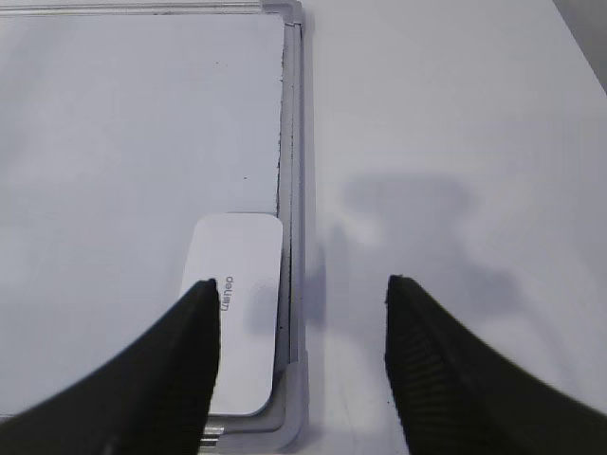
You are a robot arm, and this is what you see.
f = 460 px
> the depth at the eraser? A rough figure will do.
28 centimetres.
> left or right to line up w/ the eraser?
Left.
